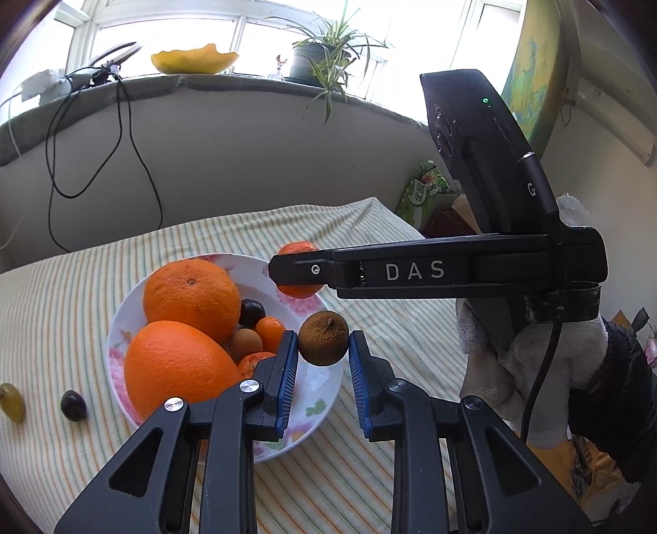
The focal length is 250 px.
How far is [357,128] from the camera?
0.544 metres

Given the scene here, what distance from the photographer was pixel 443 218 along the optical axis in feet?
2.471

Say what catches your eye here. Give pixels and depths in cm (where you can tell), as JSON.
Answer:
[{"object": "bowl", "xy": [119, 328], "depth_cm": 13.7}, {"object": "dark grape", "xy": [251, 311], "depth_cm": 19.2}, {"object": "green grape", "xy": [11, 401]}, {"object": "small brown fruit", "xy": [323, 338], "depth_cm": 11.0}]

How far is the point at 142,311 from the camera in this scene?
159mm

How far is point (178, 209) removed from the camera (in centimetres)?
44.2

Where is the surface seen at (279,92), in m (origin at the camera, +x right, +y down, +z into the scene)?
(-0.085, -0.349, 0.391)

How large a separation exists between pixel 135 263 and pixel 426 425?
0.938ft

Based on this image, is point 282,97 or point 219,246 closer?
point 219,246

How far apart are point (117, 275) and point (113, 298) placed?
1.24 inches

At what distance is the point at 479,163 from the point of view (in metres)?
0.079

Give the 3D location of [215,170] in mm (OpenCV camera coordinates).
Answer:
(-213, -202, 436)

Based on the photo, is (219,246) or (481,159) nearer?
(481,159)

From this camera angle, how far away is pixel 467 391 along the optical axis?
11.1 centimetres

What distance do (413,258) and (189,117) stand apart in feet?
1.484

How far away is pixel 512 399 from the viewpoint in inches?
3.56

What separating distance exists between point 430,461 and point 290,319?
0.555 ft

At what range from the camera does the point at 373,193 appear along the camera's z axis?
74.2 centimetres

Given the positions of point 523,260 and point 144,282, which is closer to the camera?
point 523,260
